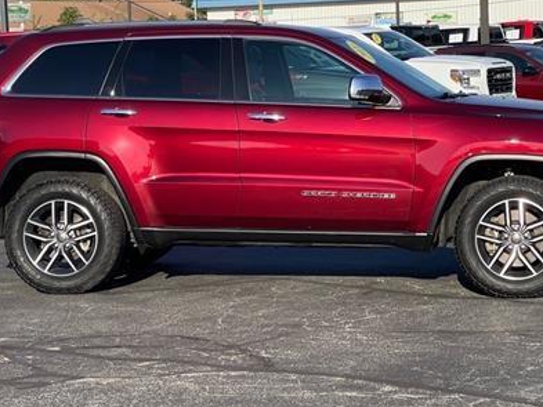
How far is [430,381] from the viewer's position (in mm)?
5857

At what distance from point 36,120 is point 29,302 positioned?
1.26 metres

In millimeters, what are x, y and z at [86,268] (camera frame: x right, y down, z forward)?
(-1286, 451, 8130)

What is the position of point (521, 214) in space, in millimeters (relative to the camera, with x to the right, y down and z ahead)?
(1627, 72, 7560)

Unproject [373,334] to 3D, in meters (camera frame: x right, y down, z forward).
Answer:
(0.60, 0.77, 6.81)

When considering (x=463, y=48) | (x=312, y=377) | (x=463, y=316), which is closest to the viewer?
(x=312, y=377)

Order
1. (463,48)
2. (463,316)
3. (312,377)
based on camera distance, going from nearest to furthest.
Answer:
(312,377) → (463,316) → (463,48)

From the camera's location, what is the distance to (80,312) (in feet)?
25.3

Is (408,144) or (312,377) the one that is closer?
(312,377)

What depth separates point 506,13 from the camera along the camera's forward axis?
7384 centimetres

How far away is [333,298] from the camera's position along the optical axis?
7.79m

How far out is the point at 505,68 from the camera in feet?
53.4

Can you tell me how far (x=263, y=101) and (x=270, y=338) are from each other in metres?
1.76

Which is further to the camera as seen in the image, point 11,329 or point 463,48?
point 463,48

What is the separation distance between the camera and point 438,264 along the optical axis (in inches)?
347

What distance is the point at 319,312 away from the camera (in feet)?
24.4

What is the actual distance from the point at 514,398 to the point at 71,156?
374 centimetres

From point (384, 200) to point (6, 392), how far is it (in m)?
2.77

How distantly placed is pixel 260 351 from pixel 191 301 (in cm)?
141

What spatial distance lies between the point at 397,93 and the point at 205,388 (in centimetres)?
264

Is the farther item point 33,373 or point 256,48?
point 256,48

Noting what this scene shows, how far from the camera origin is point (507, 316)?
7.16m

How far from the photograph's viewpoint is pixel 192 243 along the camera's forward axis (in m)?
8.06
